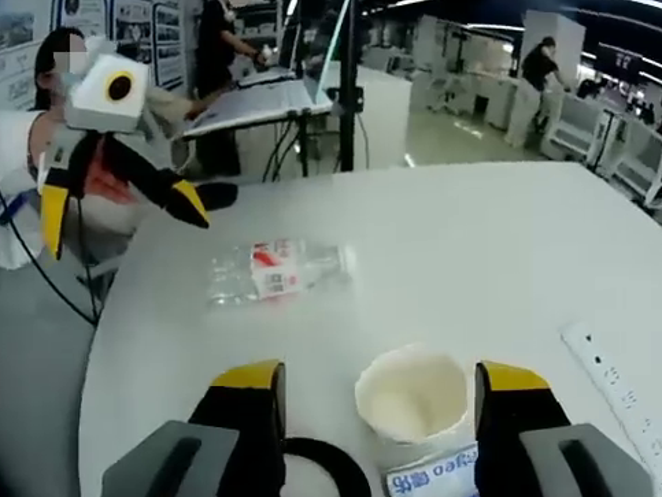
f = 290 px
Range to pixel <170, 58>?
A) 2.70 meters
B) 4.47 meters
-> A
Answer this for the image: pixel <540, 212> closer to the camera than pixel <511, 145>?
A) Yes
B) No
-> A
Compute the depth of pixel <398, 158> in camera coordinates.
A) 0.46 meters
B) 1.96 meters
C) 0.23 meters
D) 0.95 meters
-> B
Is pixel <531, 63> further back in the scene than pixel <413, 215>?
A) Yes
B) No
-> A
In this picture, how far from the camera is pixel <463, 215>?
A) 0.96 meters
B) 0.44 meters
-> B
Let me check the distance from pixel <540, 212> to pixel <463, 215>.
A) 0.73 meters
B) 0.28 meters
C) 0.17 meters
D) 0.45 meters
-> C
